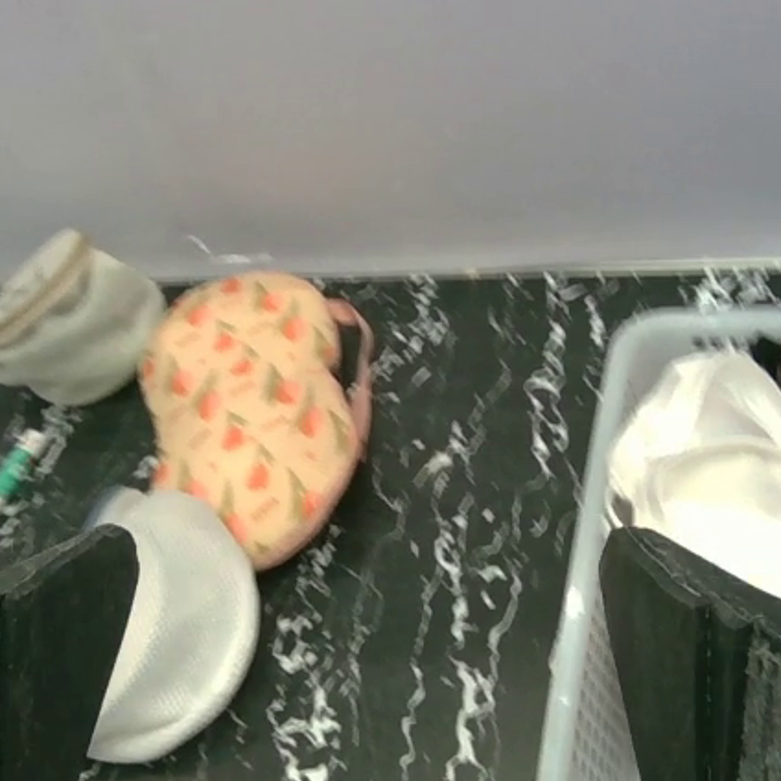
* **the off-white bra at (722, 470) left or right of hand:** right
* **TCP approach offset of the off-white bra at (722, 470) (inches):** 7.0
